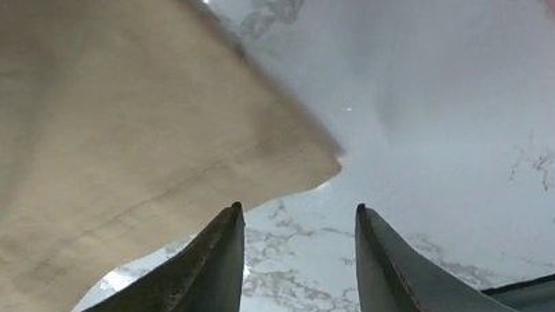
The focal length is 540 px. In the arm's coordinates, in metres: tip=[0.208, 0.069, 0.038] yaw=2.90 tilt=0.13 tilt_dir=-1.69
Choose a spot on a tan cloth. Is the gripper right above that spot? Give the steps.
Tan cloth: at (64, 116)
Going straight down, the gripper lands at: (300, 147)
Offset right in the image ≈ -0.070 m
Offset up in the image ≈ 0.014 m
Image right, in the arm's axes = (cos(yaw), sin(yaw)) = (cos(2.90), sin(2.90)) = (-0.971, 0.239)
Image up, in the arm's axes = (-sin(yaw), cos(yaw)) = (-0.239, -0.971)
Move = offset right × image right + offset up × image up = -0.070 × (-0.971, 0.239) + 0.014 × (-0.239, -0.971) = (0.065, -0.030) m
New position = tip + move = (0.208, 0.069) + (0.065, -0.030) = (0.273, 0.039) m
Distance to move = √(0.065² + (-0.030)²) = 0.072 m
Lined up (within 0.02 m)? 0.072 ≥ 0.02, so no
